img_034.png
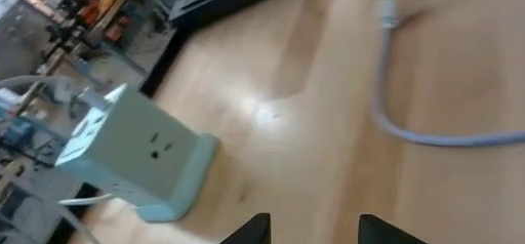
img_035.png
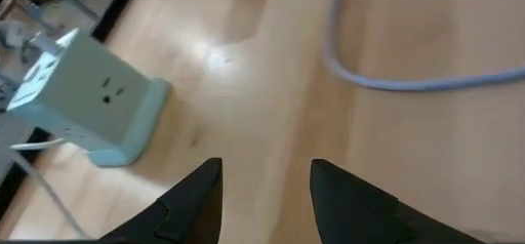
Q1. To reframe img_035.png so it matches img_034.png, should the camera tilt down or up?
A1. Up.

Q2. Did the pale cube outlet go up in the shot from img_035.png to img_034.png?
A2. No.

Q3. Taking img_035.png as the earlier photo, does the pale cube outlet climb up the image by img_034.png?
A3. No.

